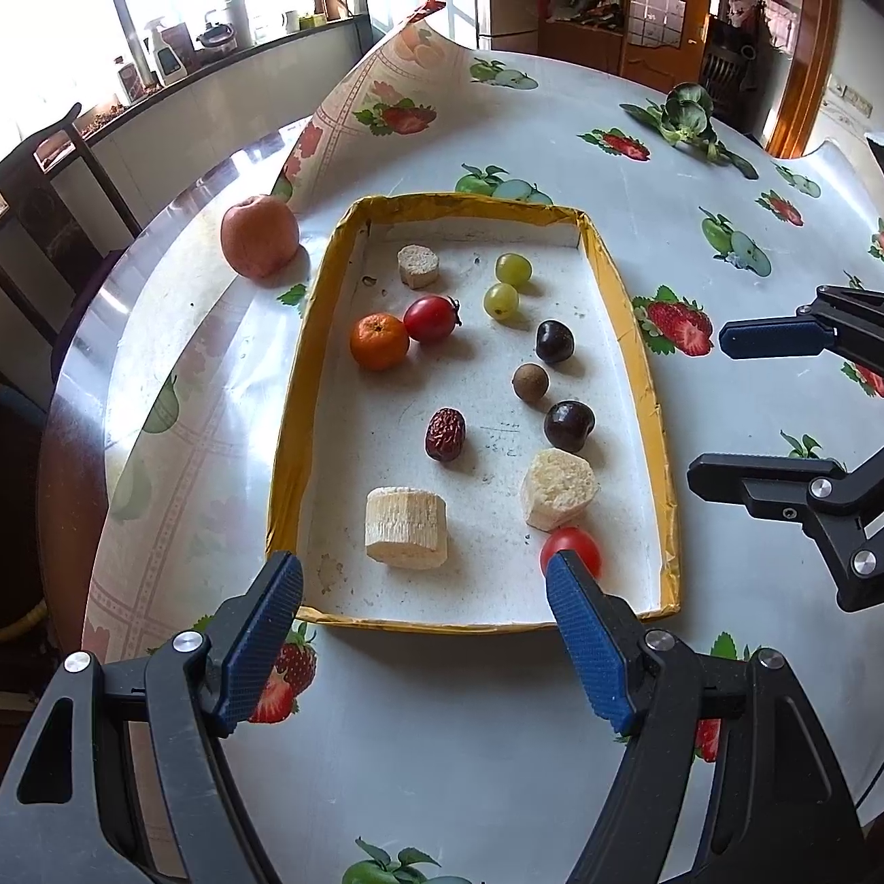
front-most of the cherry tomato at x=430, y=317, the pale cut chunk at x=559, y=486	the pale cut chunk
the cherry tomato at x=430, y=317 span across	1.4 in
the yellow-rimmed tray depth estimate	9.5 in
